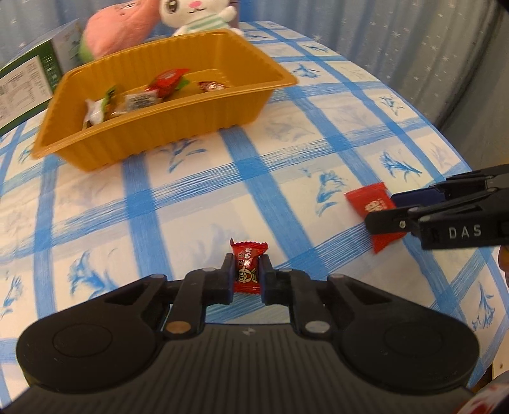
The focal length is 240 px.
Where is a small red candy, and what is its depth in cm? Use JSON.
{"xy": [249, 269], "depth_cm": 14.6}
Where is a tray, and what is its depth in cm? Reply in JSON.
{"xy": [204, 124], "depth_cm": 23.7}
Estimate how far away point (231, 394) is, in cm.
3.7
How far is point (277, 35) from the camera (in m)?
0.475
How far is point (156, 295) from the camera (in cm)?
7.7
